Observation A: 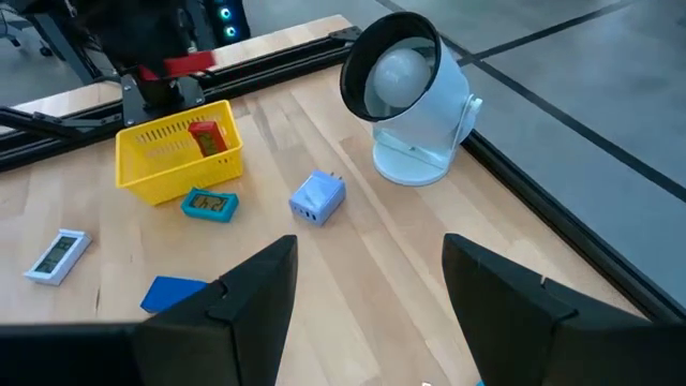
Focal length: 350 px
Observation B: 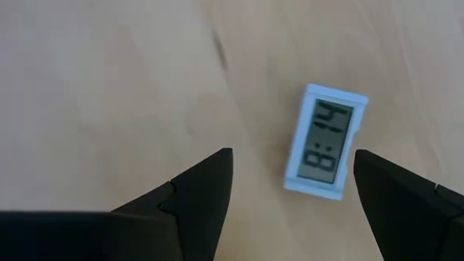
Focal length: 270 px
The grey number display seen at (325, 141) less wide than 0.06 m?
yes

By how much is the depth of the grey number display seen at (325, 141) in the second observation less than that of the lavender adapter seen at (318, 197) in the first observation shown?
0.239 m

